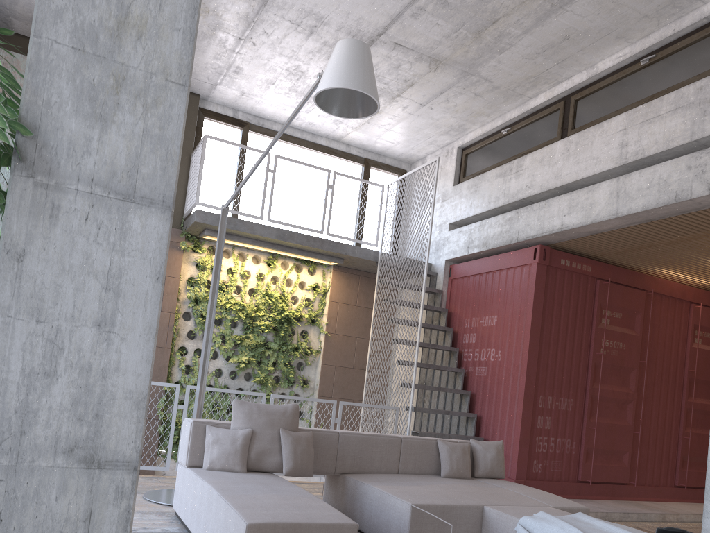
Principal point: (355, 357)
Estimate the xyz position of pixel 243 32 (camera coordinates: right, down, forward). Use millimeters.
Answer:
(-1300, -3773, 7059)

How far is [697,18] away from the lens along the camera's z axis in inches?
227

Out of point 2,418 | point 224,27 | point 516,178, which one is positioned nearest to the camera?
point 2,418

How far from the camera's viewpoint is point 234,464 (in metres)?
4.52

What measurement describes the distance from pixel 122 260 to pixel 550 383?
6722 mm

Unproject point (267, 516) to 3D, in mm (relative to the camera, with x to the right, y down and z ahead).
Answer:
(-475, 857, 3289)

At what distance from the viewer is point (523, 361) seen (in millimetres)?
7467

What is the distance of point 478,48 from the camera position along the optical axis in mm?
6830

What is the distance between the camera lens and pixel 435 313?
9.22 m

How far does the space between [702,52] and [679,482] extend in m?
5.61

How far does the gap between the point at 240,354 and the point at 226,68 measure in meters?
3.88

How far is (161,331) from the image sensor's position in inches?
335

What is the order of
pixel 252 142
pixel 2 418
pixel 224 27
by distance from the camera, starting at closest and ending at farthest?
pixel 2 418 → pixel 224 27 → pixel 252 142

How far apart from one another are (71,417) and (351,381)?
26.9 feet

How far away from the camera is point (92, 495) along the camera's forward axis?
162cm

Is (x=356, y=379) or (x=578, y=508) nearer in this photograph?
(x=578, y=508)

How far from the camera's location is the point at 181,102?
1721 mm

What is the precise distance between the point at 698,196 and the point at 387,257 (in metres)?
4.46

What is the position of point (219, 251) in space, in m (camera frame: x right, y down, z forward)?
(-1.26, -0.99, 5.65)

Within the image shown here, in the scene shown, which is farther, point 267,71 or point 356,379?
point 356,379

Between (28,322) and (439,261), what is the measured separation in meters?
8.12

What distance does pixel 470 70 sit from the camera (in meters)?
7.30

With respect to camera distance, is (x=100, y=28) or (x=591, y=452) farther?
(x=591, y=452)
